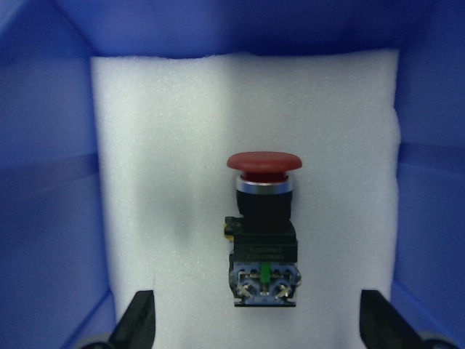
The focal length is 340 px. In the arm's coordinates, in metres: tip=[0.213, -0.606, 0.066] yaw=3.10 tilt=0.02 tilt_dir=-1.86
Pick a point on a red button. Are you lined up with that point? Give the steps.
Red button: pixel (260, 166)
Spot straight below the gripper: (258, 284)
Error right in the picture ≈ 0.001 m
Error up in the picture ≈ 0.061 m
Picture right, in the arm's axes = (cos(yaw), sin(yaw)) = (cos(3.10), sin(3.10)) = (-0.999, 0.042)
Picture up, in the arm's axes = (-sin(yaw), cos(yaw)) = (-0.042, -0.999)
Move = error right × picture right + error up × picture up = 0.001 × (-0.999, 0.042) + 0.061 × (-0.042, -0.999) = (-0.004, -0.061) m
New position = tip + move = (0.213, -0.606) + (-0.004, -0.061) = (0.209, -0.667) m
Length of the move = √((-0.004)² + (-0.061)²) = 0.061 m
Lined up (within 0.02 m)? 0.061 ≥ 0.02, so no
